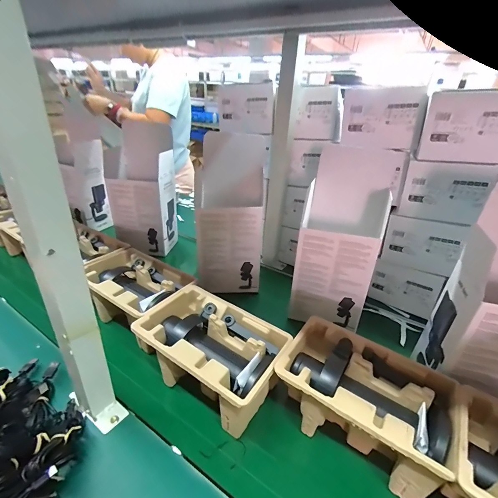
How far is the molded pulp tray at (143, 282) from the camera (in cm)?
59.3
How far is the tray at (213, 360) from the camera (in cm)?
47.6
